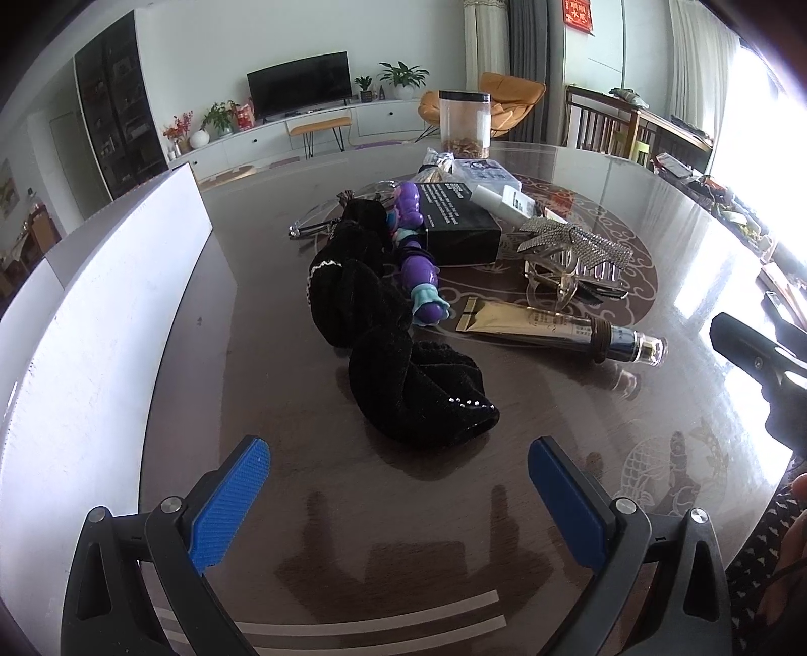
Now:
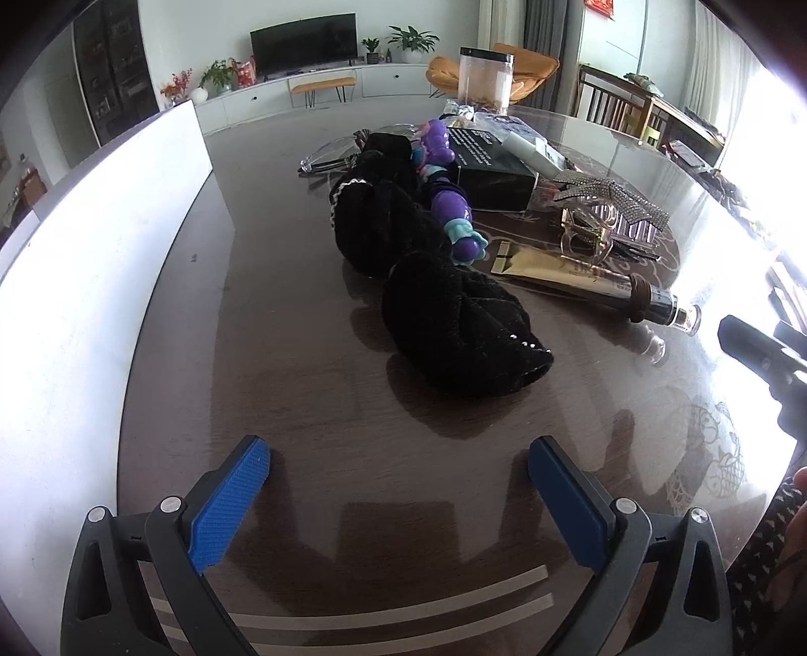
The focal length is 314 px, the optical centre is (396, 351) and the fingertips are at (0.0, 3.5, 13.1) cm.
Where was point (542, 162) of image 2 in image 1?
[509, 212]
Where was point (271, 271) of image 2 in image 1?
[267, 336]
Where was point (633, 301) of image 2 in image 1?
[593, 343]
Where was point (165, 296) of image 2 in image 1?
[175, 357]
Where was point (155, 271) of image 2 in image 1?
[165, 333]
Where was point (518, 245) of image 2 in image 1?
[484, 299]
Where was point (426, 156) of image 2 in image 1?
[399, 220]
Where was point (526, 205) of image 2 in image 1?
[495, 256]
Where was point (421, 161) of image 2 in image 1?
[394, 225]
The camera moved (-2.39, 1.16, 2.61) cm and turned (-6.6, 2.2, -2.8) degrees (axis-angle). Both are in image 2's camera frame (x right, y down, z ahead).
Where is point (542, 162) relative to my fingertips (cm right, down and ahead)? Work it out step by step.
Same point in image 1: (509, 212)
Lens distortion: too large to triangulate
Depth by eye ≈ 18.3 cm
Right of the camera ≈ 10.8 cm
Down from the camera ≈ -13.9 cm
Offset = (right, down, depth) - fingertips = (10.8, -13.9, 18.3) - (0.0, 3.5, 13.1) = (10.8, -17.4, 5.2) cm
Is that point where the fingertips would close? no
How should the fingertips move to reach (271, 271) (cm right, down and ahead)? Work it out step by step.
Same point in image 1: (267, 336)
Lens distortion: too large to triangulate
Depth by eye ≈ 20.0 cm
Right of the camera ≈ -8.6 cm
Down from the camera ≈ -5.5 cm
Offset = (right, down, depth) - fingertips = (-8.6, -5.5, 20.0) - (0.0, 3.5, 13.1) = (-8.6, -9.0, 6.9) cm
Is that point where the fingertips would close? no
